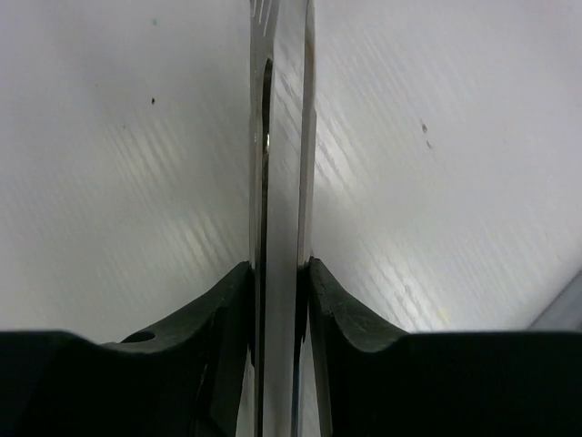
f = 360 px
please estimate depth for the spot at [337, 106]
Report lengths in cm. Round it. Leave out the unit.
15
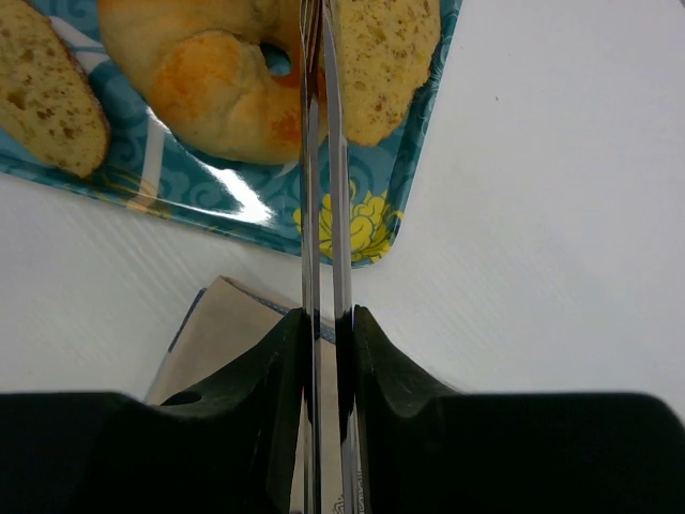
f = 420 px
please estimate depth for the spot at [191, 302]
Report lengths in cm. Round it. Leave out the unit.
20
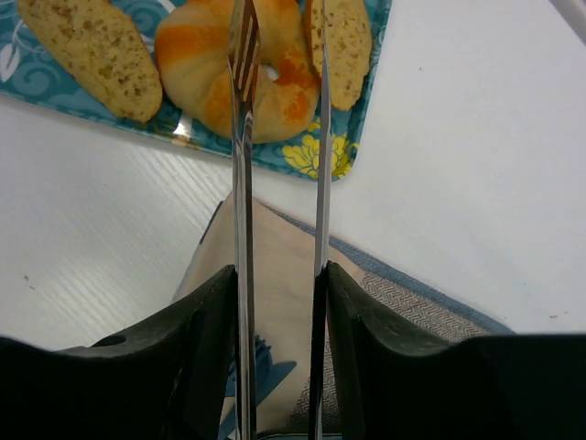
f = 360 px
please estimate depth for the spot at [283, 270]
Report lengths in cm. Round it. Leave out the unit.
24
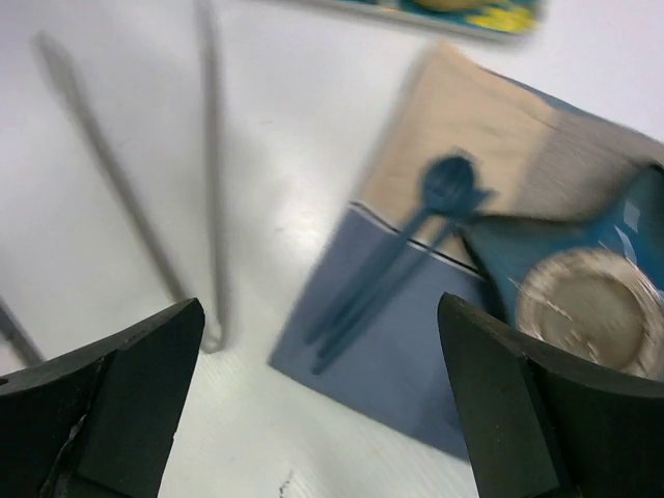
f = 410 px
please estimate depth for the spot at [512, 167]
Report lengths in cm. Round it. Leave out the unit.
30
